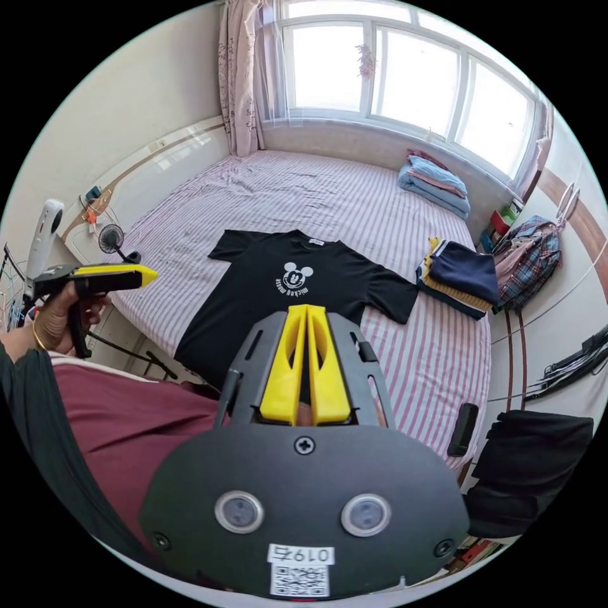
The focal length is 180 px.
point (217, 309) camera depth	619 mm
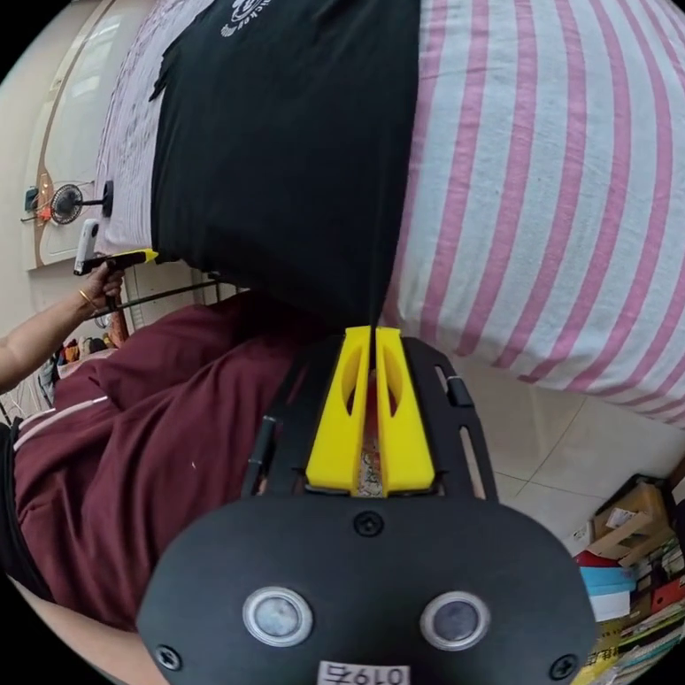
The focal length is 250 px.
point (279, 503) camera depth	50 mm
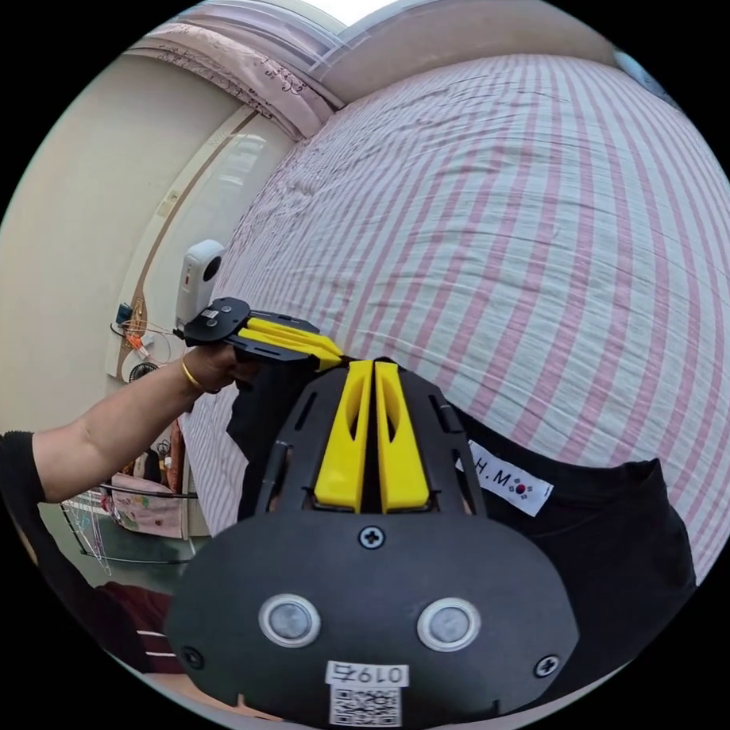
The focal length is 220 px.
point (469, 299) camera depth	164 mm
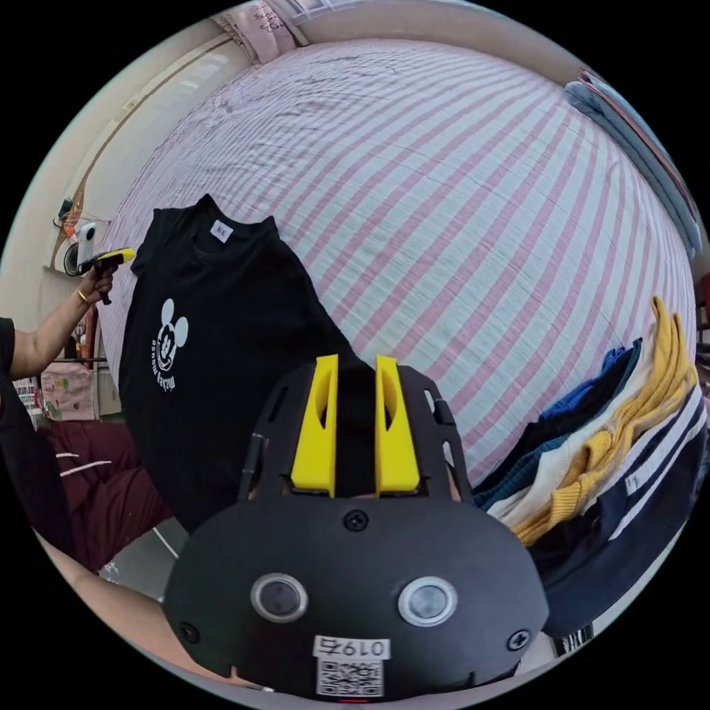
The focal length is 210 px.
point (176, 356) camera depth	268 mm
